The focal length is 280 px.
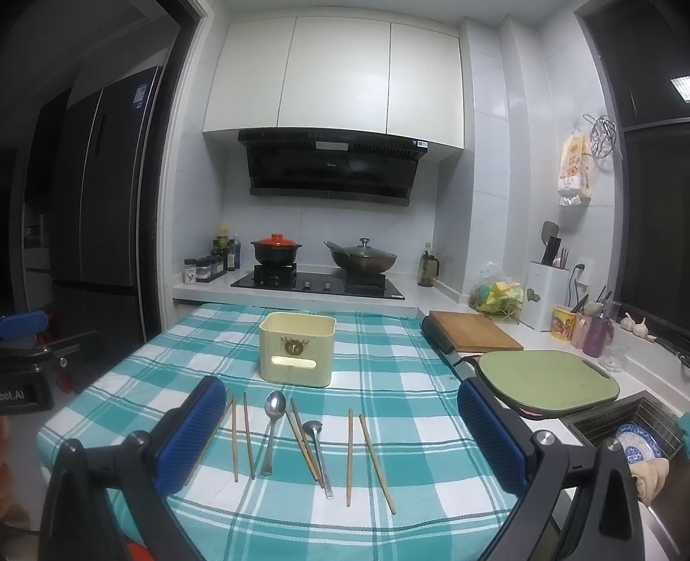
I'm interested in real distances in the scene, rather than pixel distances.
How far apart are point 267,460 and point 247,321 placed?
0.62 metres

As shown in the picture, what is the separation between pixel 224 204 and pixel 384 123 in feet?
3.32

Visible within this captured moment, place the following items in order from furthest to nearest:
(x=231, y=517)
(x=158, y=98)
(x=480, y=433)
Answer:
1. (x=158, y=98)
2. (x=231, y=517)
3. (x=480, y=433)

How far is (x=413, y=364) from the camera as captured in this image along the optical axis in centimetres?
71.5

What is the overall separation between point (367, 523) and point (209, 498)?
0.680ft

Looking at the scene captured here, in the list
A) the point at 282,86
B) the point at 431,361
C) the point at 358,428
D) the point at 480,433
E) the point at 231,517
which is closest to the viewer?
the point at 480,433

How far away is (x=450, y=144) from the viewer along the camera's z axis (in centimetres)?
114.8

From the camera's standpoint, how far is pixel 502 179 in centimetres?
106.4

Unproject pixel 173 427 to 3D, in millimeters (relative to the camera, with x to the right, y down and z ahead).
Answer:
(-57, 48, 71)

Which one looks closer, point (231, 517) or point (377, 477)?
point (231, 517)

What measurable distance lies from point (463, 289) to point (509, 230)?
1.141 ft

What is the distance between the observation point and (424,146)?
1154mm

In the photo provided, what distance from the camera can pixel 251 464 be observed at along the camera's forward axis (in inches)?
13.22

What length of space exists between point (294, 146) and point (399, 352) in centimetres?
107.4

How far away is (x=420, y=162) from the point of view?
4.986 feet

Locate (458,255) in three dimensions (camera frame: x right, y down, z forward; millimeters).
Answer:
(523, -119, 1226)

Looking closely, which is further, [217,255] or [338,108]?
[217,255]

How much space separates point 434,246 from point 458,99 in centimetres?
84.0

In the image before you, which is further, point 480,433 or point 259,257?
point 259,257

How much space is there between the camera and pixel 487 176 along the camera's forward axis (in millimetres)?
1064

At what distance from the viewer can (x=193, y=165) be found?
3.561ft

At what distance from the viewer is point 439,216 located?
1505mm

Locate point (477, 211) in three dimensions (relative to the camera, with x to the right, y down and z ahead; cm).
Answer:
(57.1, -30.2, 109.5)
